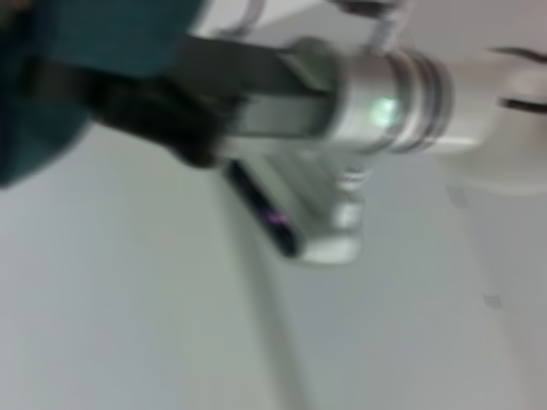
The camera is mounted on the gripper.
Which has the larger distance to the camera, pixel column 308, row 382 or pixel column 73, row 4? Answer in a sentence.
Given pixel column 308, row 382 and pixel column 73, row 4, the farther one from the lens is pixel column 308, row 382.
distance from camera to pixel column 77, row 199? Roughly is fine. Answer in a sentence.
The z-distance from the camera to pixel column 77, row 199 is 35 inches.
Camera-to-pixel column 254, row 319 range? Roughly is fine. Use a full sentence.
The camera's distance to pixel column 254, row 319 comes out to 53 inches.
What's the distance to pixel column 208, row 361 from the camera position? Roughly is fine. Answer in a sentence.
As far as I can tell, pixel column 208, row 361 is 43 inches from the camera.
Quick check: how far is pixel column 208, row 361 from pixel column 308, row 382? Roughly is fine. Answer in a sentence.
A string stretched from pixel column 208, row 361 to pixel column 308, row 382 would measure 15 inches.
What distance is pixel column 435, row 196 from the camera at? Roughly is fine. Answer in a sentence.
In this image, the depth of pixel column 435, row 196 is roughly 57 inches.
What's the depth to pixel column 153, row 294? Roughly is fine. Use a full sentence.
The camera's distance to pixel column 153, row 294 comes out to 39 inches.
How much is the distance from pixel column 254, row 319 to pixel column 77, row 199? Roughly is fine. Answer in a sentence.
Pixel column 77, row 199 lies at a distance from pixel column 254, row 319 of about 21 inches.
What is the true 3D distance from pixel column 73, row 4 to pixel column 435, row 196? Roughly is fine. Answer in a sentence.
Pixel column 435, row 196 lies at a distance from pixel column 73, row 4 of about 50 inches.
